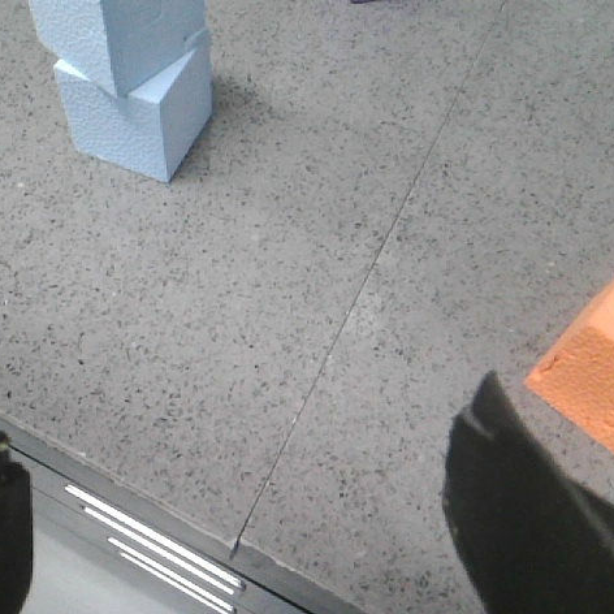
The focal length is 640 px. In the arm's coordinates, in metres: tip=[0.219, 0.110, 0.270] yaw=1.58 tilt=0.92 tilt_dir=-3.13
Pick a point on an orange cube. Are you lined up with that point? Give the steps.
Orange cube: pixel (586, 376)
Going straight down, the gripper lands at: (238, 598)
Error right in the picture ≈ 0.145 m
Error up in the picture ≈ 0.078 m
Picture right, in the arm's axes = (cos(yaw), sin(yaw)) = (cos(1.58), sin(1.58)) = (-0.009, 1.000)
Picture up, in the arm's axes = (-sin(yaw), cos(yaw)) = (-1.000, -0.009)
Move = error right × picture right + error up × picture up = 0.145 × (-0.009, 1.000) + 0.078 × (-1.000, -0.009) = (-0.079, 0.144) m
Goal = tip + move = (0.219, 0.110) + (-0.079, 0.144) = (0.140, 0.254) m
Length of the move = √((-0.079)² + 0.144²) = 0.164 m
Lined up (within 0.02 m)? 0.164 ≥ 0.02, so no
